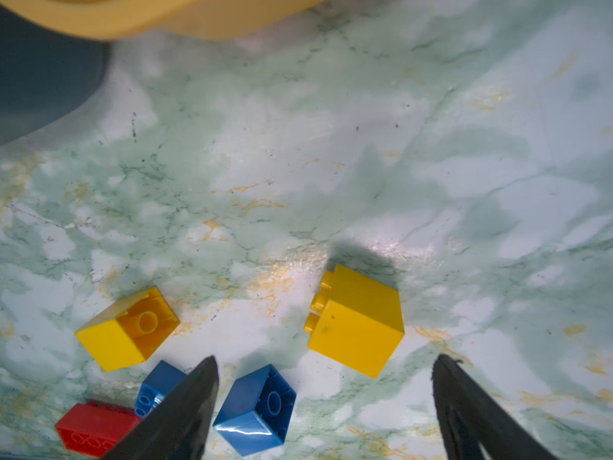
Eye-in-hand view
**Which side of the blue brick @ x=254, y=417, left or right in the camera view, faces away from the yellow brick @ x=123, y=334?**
Right

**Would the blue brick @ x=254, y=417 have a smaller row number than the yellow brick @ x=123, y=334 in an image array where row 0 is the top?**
No

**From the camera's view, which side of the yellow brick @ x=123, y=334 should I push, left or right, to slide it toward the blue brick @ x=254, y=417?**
Left

